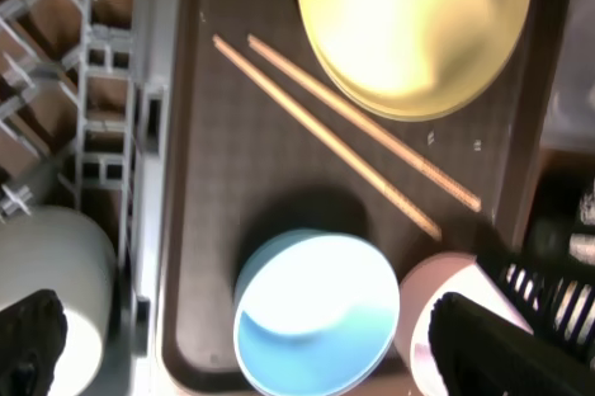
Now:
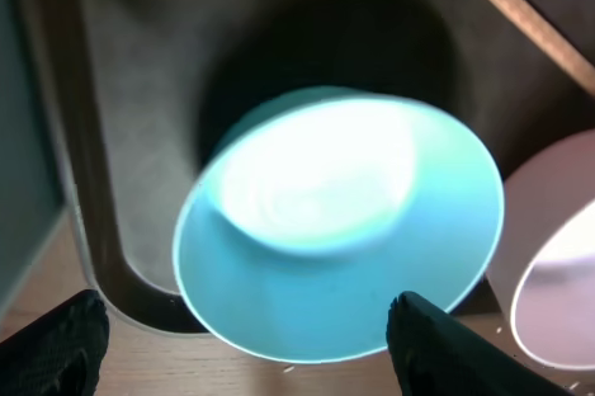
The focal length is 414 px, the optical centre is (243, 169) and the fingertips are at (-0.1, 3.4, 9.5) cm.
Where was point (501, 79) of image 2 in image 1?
[391, 229]
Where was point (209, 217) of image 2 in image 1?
[242, 315]
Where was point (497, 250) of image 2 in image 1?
[399, 330]
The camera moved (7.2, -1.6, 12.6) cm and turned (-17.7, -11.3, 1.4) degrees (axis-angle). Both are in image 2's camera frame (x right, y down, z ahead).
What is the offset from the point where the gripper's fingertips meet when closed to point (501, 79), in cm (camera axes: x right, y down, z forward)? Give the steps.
In image 1: (391, 229)
Lens distortion: small, but there's too little parallax to triangulate reliably
Depth ≈ 17.2 cm
Right of the camera ≈ 10.9 cm
Down from the camera ≈ -3.8 cm
Offset = (right, down, depth) - fingertips = (10.9, -3.8, 17.2) - (-0.1, 3.4, 9.5) = (11.0, -7.2, 7.7) cm
Between the fingers? no
